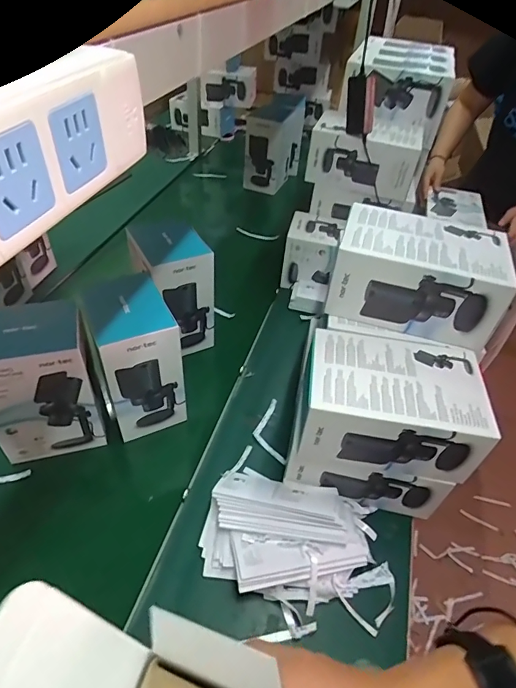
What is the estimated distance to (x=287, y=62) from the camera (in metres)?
1.618

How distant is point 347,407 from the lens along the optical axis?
52.9 centimetres

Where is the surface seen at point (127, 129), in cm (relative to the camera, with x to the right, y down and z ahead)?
(-6.6, -10.9, 21.8)

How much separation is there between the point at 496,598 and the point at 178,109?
2015mm

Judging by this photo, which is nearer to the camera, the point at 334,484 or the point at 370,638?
the point at 370,638

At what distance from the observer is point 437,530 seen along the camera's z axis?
1426 mm

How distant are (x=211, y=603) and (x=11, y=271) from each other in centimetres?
75.0

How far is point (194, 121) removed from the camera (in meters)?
1.505

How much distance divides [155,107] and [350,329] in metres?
1.445

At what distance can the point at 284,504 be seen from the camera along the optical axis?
2.024 ft

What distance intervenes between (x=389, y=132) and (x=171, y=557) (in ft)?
2.885

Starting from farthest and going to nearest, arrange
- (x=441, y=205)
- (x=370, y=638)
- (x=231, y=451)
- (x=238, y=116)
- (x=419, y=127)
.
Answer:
(x=238, y=116) → (x=441, y=205) → (x=419, y=127) → (x=231, y=451) → (x=370, y=638)

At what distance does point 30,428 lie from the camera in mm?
651

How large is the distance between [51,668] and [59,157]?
0.977 ft

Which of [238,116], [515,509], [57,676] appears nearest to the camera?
[57,676]

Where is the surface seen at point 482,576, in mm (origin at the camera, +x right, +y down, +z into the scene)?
(710, 734, 1357)

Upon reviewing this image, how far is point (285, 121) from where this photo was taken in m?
1.365

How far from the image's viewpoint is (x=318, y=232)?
0.972 metres

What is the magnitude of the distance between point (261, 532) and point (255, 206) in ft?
3.577

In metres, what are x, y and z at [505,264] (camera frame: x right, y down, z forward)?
(0.331, -0.106, 0.575)

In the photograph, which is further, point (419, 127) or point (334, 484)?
point (419, 127)

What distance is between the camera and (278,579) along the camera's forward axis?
1.874 ft

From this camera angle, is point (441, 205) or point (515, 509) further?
point (515, 509)
